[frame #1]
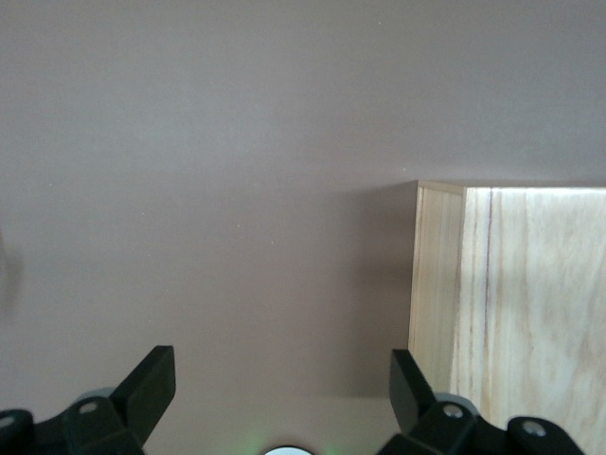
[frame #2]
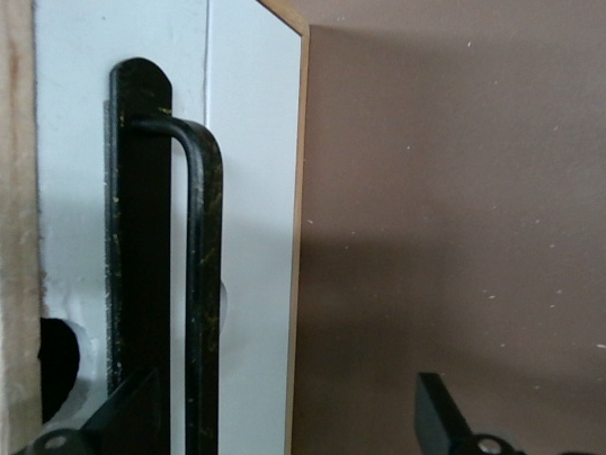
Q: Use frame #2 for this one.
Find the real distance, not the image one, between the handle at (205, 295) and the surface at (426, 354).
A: 0.183m.
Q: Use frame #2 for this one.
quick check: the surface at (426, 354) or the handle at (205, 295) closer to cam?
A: The handle at (205, 295).
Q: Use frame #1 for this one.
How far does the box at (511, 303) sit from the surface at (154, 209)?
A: 0.567m.
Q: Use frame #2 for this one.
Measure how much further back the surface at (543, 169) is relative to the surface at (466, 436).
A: 0.134m.
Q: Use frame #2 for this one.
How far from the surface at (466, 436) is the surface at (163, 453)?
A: 0.121m.
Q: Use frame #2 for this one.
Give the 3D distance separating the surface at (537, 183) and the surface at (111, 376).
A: 0.238m.
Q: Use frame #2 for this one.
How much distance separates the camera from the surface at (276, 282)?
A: 0.285m.
